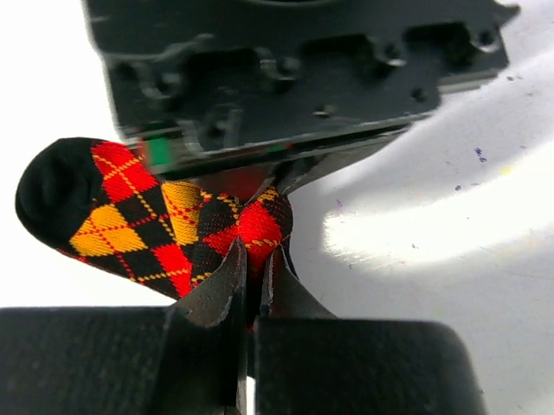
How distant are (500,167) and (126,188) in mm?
188

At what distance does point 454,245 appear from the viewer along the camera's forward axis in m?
0.144

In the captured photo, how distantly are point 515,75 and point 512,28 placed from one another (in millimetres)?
20

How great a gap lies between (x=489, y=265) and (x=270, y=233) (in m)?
0.092

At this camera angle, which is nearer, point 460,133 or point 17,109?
point 460,133

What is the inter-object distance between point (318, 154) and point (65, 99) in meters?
0.231

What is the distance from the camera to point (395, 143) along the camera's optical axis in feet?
0.507

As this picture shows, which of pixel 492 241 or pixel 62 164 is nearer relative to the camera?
pixel 492 241

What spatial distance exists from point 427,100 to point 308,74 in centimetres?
2.4

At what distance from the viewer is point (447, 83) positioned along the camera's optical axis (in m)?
0.070

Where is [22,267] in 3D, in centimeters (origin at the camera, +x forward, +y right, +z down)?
(24.2, -18.3, 4.2)

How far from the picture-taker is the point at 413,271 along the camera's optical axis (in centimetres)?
14.9

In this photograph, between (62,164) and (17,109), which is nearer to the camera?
(62,164)

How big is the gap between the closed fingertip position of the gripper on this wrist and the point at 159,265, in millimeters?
71

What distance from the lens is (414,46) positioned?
66 mm

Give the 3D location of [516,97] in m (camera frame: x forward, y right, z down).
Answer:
(0.138, 0.099, -0.047)

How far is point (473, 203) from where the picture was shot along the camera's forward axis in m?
0.142

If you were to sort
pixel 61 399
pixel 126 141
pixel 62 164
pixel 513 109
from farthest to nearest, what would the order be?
pixel 62 164 → pixel 513 109 → pixel 126 141 → pixel 61 399

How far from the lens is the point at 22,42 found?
255 mm

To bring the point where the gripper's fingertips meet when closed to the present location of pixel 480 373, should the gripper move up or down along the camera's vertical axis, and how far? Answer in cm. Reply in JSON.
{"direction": "down", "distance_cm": 5.0}

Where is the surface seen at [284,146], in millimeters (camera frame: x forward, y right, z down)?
(70, 2, -13)

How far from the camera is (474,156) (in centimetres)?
14.3

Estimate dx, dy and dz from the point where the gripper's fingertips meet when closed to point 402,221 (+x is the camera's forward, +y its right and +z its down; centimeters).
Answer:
(0.2, 6.3, -1.2)

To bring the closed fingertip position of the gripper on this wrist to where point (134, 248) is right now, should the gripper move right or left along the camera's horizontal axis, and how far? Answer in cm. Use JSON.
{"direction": "left", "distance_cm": 7.5}

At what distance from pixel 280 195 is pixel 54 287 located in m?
0.188

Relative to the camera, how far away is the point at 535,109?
13.6 cm

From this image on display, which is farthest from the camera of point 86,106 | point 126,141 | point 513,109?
point 86,106
